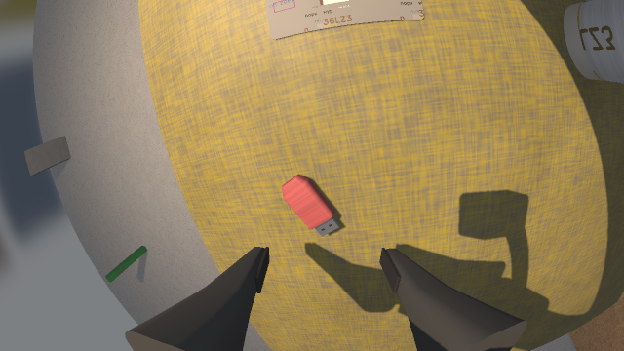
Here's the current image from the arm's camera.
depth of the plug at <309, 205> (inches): 5.4
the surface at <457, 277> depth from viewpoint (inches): 5.6
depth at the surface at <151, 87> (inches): 5.7
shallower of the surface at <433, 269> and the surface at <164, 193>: surface at <433, 269>
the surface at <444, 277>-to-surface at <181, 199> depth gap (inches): 40.2
